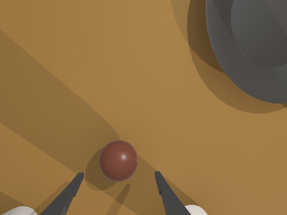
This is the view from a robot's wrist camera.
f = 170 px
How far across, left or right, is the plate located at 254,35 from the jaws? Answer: Something like 16.2 cm right.
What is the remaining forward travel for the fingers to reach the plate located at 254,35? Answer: Still 6.6 cm.
